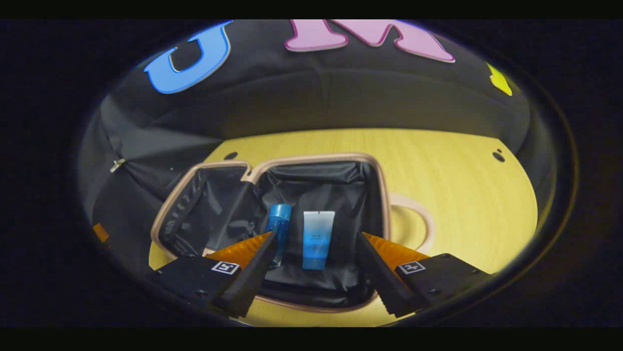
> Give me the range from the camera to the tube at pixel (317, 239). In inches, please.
8.2 inches
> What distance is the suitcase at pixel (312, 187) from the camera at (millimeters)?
276 millimeters
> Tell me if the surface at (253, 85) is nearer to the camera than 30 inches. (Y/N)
Y
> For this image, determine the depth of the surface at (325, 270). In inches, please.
6.8 inches
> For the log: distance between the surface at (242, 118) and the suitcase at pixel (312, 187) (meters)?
0.363 meters
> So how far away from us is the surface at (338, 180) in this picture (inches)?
10.3 inches
